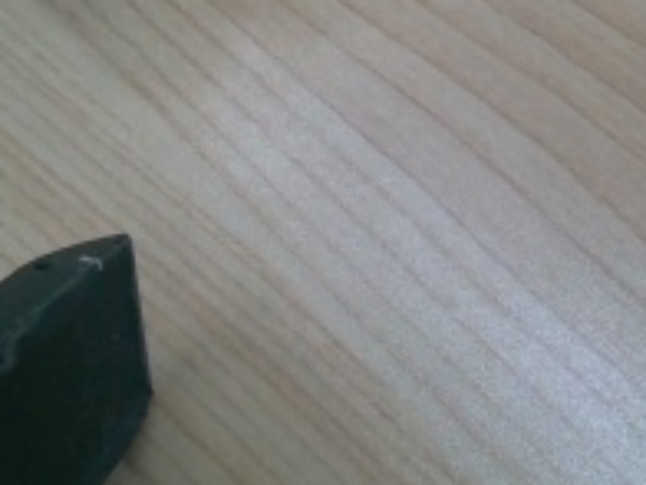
does the camera sit more than 8.1 cm from point (410,34)
Answer yes or no.
yes
I'd like to know the distance between point (614,219) and point (288,387). In centimetres, please.
It comes to 5.4 cm.
What depth would a depth sensor at the camera report for point (568,315)? In centimetres, please.
Somewhere near 9.8 cm.
